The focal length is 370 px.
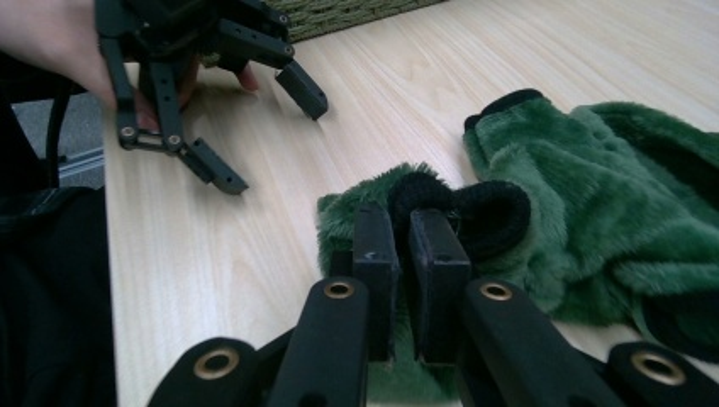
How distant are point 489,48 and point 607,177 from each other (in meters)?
0.190

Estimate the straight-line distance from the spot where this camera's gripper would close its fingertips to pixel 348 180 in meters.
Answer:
0.131

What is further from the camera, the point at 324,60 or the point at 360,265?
the point at 324,60

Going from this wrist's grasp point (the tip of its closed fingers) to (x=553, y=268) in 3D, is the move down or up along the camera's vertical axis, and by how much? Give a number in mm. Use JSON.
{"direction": "down", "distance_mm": 22}

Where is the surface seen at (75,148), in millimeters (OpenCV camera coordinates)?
(-891, -172, 1149)

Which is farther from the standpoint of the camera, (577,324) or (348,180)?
(348,180)

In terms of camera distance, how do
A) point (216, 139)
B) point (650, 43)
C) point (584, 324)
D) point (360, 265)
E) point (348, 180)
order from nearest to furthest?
point (360, 265) → point (584, 324) → point (348, 180) → point (216, 139) → point (650, 43)

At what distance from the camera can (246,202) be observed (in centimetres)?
23.6

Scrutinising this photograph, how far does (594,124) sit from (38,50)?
322 mm

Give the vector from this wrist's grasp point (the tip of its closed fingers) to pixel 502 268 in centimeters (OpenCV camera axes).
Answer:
(5.1, 2.1, 4.2)

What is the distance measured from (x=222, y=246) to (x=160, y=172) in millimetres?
85

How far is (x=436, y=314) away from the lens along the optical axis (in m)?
0.076

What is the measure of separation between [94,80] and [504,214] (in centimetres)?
23.2

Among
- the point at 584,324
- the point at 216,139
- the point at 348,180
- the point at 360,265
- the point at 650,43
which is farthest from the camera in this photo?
the point at 650,43

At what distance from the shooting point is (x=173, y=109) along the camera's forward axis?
20.9 centimetres

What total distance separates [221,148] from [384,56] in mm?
157

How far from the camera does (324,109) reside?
25.8 cm

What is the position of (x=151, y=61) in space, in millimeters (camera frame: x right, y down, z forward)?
(-117, -80, 207)

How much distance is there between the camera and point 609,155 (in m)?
0.185

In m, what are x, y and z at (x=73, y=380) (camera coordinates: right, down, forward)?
(-0.192, 0.120, 0.247)

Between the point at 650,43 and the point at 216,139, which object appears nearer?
the point at 216,139

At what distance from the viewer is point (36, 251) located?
12.03 inches

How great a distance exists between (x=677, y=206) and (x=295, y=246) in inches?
7.16

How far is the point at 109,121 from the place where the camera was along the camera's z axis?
29.2 centimetres

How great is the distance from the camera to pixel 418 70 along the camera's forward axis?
0.303m

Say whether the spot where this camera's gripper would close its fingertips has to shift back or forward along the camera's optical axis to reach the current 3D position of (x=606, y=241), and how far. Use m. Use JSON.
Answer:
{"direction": "forward", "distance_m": 0.043}

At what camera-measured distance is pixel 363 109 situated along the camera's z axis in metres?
0.280
